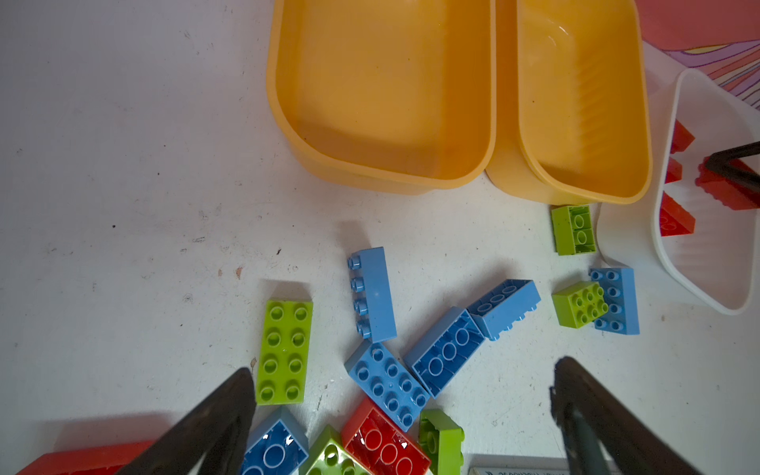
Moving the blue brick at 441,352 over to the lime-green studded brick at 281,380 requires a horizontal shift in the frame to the left.
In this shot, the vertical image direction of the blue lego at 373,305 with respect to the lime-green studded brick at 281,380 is up.
